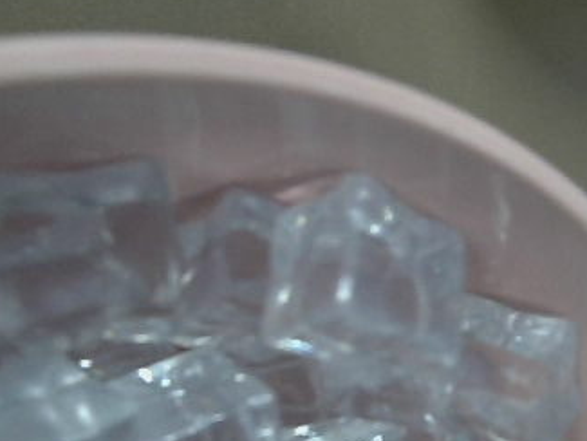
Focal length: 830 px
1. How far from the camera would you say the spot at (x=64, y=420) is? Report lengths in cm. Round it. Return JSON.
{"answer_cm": 15}
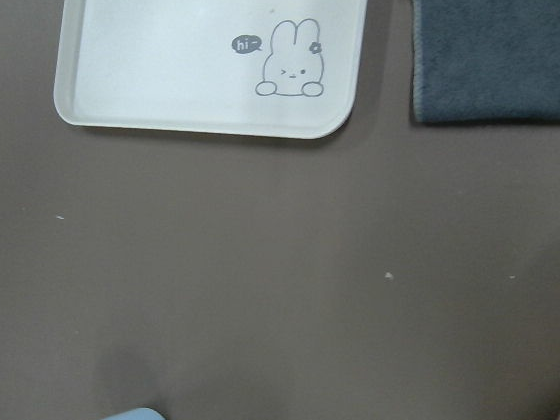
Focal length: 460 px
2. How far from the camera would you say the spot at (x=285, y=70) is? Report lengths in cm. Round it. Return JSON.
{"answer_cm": 39}
